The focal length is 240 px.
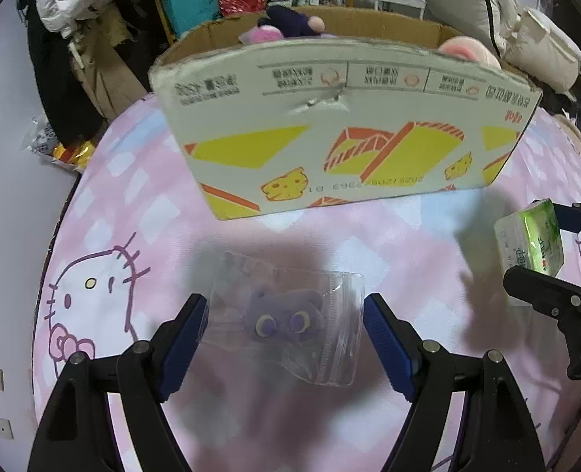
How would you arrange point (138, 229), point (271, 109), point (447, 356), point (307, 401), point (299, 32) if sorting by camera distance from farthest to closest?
point (138, 229) → point (299, 32) → point (307, 401) → point (271, 109) → point (447, 356)

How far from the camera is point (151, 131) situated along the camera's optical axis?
246 millimetres

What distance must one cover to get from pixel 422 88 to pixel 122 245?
0.238 metres

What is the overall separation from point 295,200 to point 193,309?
0.092 meters

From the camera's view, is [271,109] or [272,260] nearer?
[271,109]

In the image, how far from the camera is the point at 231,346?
12.9 centimetres

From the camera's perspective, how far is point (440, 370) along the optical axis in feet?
0.192

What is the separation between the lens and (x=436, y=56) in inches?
2.71

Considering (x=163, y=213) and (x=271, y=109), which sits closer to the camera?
(x=271, y=109)

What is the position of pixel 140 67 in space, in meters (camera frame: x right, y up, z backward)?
(-0.583, 0.657, -0.647)

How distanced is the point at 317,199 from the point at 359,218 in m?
0.033

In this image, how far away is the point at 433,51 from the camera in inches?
2.70

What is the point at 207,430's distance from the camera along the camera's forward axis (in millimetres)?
107

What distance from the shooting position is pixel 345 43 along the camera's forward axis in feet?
0.224

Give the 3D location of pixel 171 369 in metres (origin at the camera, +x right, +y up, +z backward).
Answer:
(-0.041, -0.046, -0.068)

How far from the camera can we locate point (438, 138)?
0.116 m

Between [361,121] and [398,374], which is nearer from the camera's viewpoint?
[398,374]

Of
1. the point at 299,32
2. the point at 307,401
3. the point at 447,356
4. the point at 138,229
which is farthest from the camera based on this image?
the point at 138,229

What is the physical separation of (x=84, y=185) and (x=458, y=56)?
1.270 ft

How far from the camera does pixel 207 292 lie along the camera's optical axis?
0.144 m

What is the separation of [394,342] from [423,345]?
1.1 centimetres

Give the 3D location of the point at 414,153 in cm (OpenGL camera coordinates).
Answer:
(7.5, 4.9, -12.7)

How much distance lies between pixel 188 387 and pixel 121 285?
0.097 m
